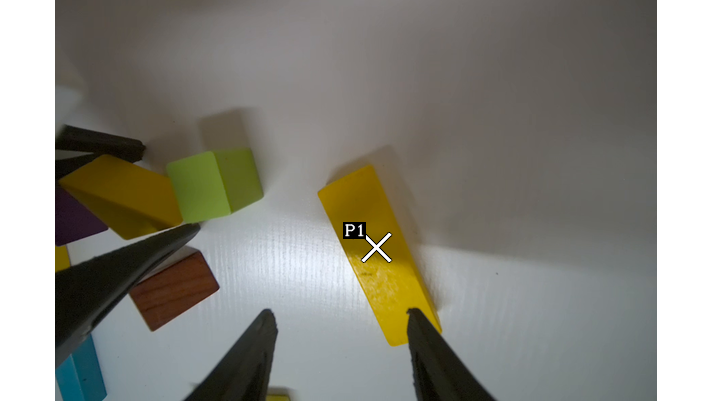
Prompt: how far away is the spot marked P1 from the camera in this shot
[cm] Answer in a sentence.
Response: From where the picture was taken, the spot marked P1 is about 11.4 cm away.

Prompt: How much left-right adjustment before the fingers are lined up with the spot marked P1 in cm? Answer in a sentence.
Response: The sideways correction needed to align the end effector with the spot marked P1 is 1.9 cm to the right.

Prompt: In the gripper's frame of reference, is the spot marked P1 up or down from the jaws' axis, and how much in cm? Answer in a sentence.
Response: From the hand camera's perspective, the spot marked P1 is offset from the gripper centerline by 1.4 cm up.

